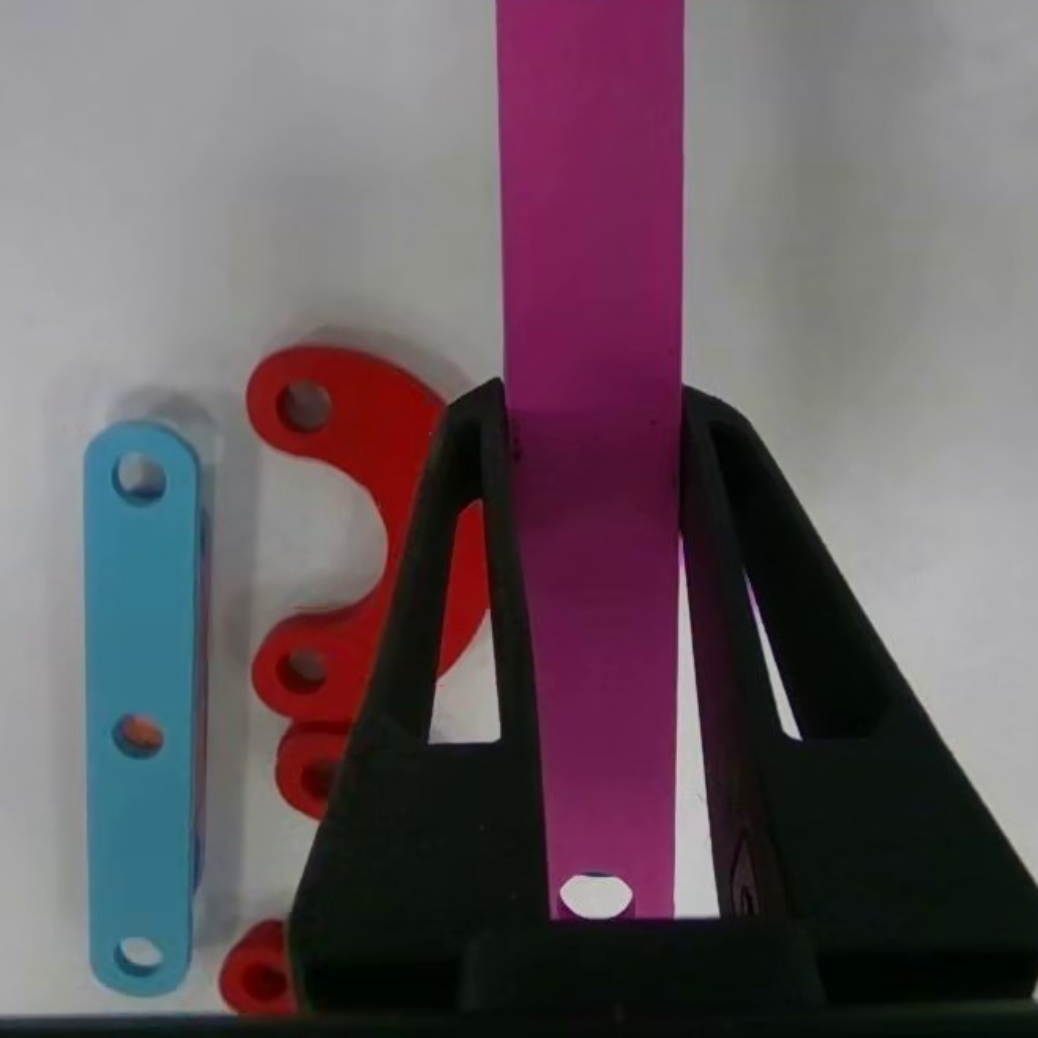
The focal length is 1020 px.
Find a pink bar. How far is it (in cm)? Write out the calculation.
Position in the image: (590, 216)
Edges: (508, 407), (680, 407)
Span in pixels = 680 − 508 = 172 px
Real span ≈ 2.0 cm
Distance = focal length × real span / span in pixels = 1020 × 2.0 / 172 = 11.9 cm
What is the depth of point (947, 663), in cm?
19.5
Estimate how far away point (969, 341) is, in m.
0.179
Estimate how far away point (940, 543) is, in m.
0.189
